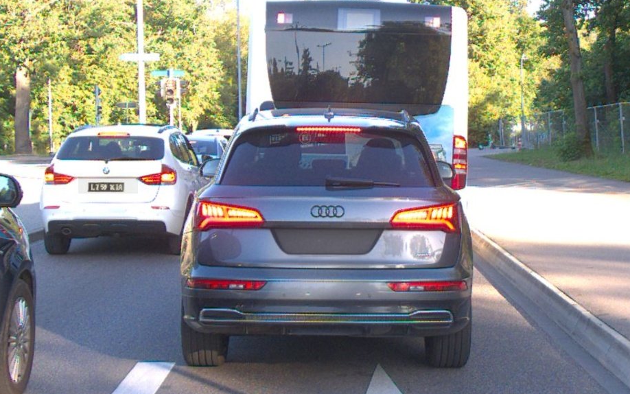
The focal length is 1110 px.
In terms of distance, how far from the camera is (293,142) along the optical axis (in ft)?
22.4

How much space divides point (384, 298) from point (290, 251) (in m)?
0.62

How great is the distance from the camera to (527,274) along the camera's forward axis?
11.0 m

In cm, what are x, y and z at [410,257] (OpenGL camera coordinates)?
(57, -34, -659)

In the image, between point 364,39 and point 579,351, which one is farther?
point 364,39

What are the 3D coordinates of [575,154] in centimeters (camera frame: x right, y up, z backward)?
(915, 144, -3858)

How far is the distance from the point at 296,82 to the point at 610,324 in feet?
17.9

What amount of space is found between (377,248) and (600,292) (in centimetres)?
355

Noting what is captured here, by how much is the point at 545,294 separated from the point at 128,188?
5.42m

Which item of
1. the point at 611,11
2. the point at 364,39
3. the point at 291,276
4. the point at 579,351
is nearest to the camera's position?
the point at 291,276

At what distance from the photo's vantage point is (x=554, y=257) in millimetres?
11763

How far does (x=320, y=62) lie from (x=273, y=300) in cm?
610

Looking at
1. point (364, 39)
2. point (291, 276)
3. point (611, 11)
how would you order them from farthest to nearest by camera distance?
point (611, 11)
point (364, 39)
point (291, 276)

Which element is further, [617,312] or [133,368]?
[617,312]

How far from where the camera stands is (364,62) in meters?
12.3

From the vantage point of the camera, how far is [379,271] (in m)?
6.55

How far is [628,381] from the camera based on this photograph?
6864 mm

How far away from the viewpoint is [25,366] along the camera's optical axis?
646 cm

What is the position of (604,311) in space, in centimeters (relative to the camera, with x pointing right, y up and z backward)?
(217, -83, -831)

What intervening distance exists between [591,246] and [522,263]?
5.40 feet

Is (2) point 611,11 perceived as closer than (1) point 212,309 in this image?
No

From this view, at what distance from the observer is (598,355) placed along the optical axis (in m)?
7.67

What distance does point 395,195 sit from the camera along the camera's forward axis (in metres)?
6.61
